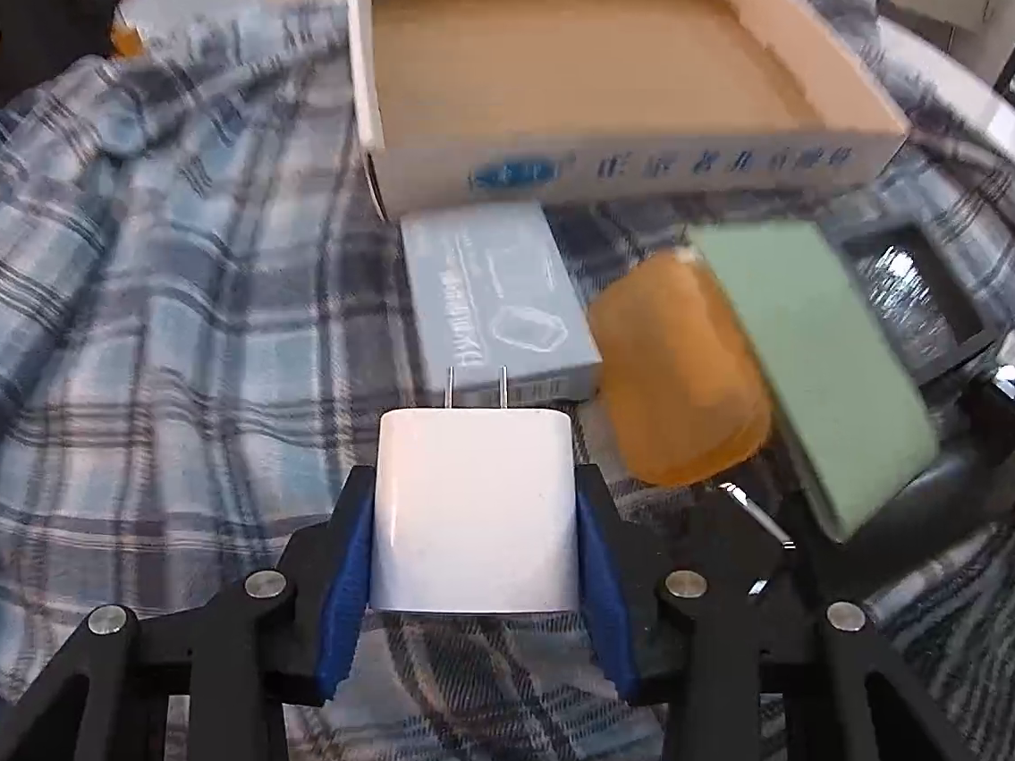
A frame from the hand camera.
the white charger_width (cm)	4.0
farther from viewpoint the plaid cloth vs the white charger	plaid cloth
